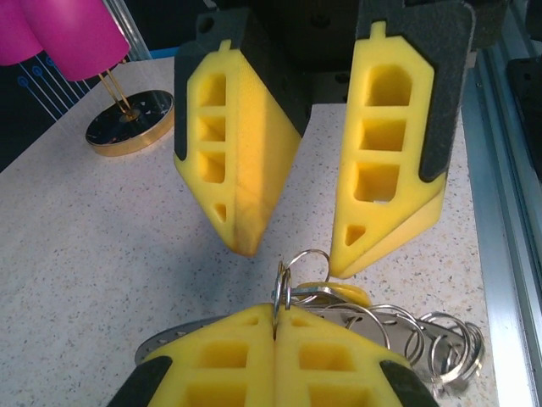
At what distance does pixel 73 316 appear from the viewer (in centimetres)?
32.4

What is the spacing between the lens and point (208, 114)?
0.104 meters

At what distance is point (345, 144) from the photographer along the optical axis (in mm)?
85

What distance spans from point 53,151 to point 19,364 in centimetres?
38.3

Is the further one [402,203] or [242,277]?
[242,277]

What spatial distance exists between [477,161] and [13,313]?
51.3 cm

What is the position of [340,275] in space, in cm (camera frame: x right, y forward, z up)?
(1.9, 9.0, -2.0)

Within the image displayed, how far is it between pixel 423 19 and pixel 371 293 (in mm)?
231

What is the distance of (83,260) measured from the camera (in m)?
0.372

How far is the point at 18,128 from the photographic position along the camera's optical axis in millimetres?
584

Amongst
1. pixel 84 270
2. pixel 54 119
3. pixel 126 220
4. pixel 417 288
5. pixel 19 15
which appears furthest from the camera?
pixel 54 119

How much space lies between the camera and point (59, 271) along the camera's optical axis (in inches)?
14.58

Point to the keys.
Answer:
(384,326)

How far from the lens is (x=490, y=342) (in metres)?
0.227

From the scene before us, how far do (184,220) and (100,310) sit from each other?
12.3 centimetres

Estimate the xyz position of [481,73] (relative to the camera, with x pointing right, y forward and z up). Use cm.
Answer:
(28.1, 43.5, 17.3)

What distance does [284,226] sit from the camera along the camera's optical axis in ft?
1.105

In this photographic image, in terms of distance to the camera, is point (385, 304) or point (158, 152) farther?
point (158, 152)
